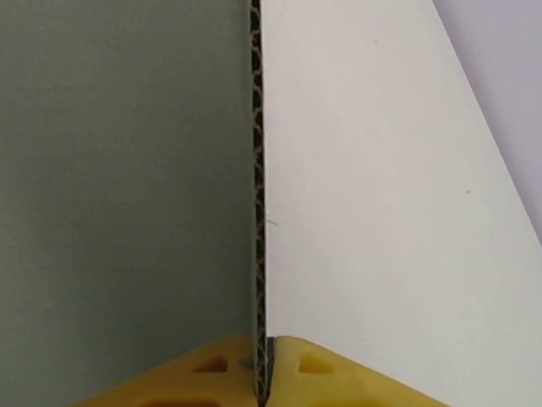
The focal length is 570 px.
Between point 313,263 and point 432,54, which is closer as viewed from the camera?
point 313,263

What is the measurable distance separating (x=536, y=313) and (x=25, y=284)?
0.431m

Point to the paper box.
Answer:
(259, 102)

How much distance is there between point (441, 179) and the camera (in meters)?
0.391

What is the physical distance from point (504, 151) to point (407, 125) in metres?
0.155

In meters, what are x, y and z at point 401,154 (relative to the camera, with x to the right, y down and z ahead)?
(0.084, -0.031, 0.363)

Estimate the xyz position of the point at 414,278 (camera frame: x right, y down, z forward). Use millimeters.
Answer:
(86, 44, 345)

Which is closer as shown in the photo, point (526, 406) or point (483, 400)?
point (483, 400)

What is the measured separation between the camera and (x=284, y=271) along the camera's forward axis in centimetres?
27.0

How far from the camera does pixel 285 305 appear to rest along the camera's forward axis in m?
0.267

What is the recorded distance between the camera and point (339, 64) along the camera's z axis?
33.6cm

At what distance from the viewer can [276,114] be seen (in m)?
0.288

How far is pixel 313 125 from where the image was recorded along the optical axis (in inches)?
12.06

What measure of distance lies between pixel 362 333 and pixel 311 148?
100 millimetres

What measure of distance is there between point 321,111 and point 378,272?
9.5 centimetres

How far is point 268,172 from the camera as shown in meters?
0.275

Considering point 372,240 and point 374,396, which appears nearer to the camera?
point 374,396

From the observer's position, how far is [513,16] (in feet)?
1.404
